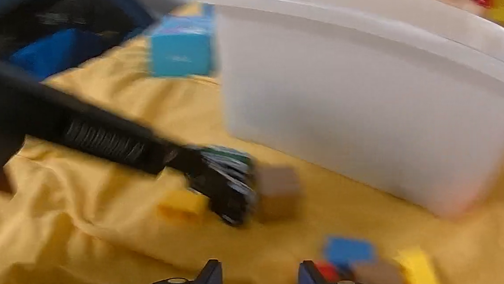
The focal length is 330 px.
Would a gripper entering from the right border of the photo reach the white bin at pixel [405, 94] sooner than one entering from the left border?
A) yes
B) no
A
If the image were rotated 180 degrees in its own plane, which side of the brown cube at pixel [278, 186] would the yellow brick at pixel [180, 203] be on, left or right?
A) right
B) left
A
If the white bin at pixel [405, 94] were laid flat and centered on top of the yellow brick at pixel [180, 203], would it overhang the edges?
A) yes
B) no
A
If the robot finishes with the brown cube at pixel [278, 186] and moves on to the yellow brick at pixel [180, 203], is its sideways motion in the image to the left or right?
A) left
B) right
A
